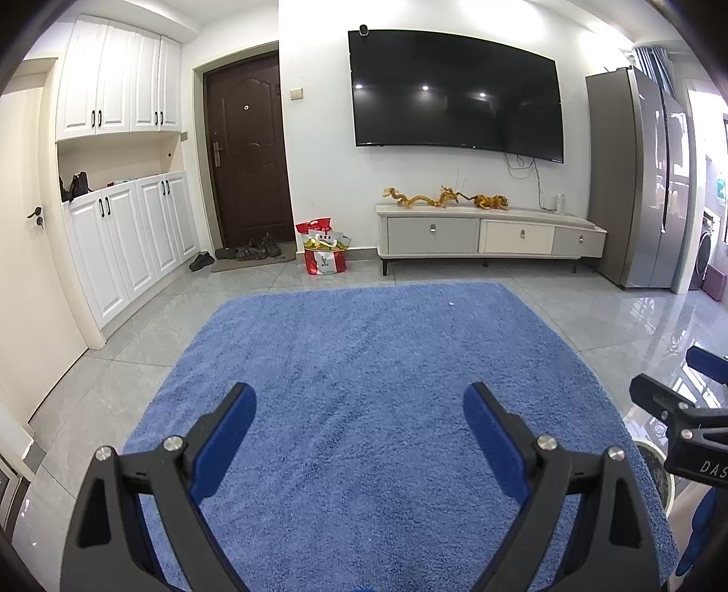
Measured from the camera, the closer of the blue rug at (364, 364) and the low TV cabinet at (492, 234) is the blue rug.
The camera sees the wall TV at (454, 91) at a depth of 1.33 m.
The actual distance between the low TV cabinet at (492, 234) and the blue rug at (364, 364) is close to 1.58 m.
Between the spot at pixel (405, 184) and the brown door at (248, 150), the greater distance from the camera belongs to the brown door at (248, 150).
In camera coordinates, the spot at pixel (412, 79) has a depth of 1.31 m.
